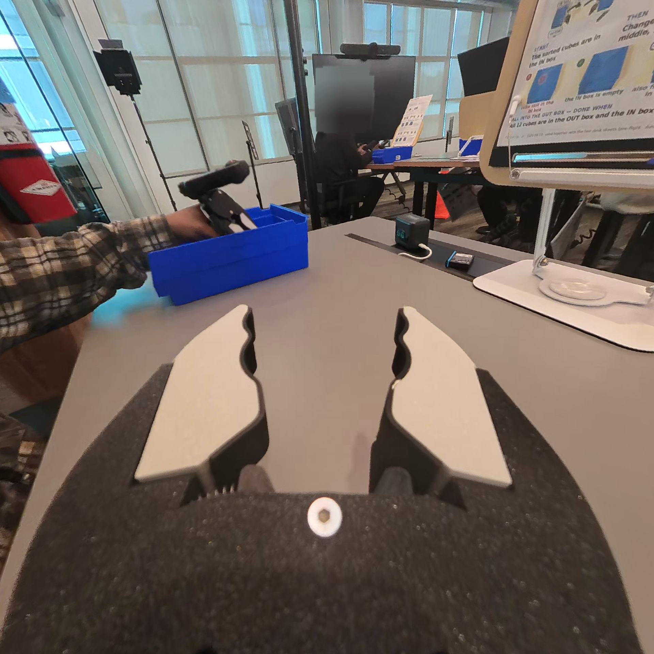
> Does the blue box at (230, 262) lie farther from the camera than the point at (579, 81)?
Yes
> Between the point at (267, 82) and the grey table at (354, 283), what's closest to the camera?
The grey table at (354, 283) is the nearer one.
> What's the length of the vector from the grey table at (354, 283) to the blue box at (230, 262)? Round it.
It's about 0.22 m.
